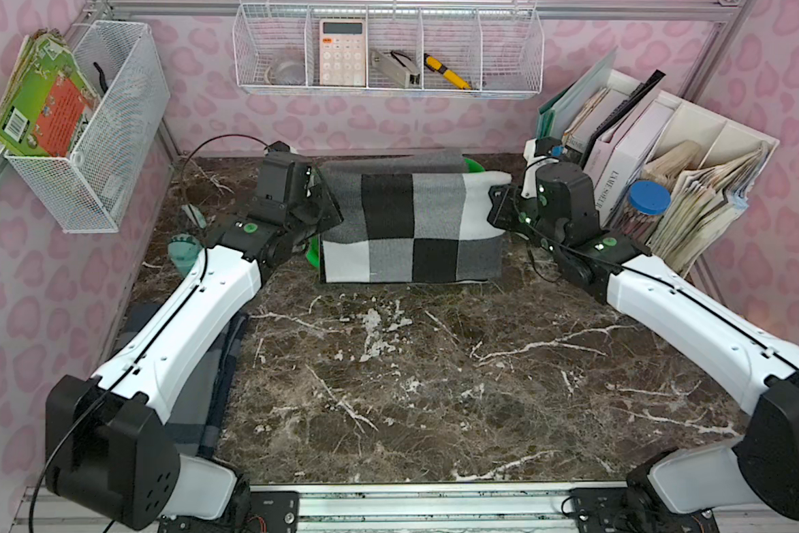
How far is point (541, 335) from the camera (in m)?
0.935
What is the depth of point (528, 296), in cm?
99.1
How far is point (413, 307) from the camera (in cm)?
97.1
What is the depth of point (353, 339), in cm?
93.7
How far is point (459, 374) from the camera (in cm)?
89.0
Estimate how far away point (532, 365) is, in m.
0.899
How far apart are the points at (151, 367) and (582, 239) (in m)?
0.487
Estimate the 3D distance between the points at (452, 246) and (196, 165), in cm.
69.2
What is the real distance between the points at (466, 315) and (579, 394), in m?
0.230
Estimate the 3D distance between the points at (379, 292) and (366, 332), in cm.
9.0
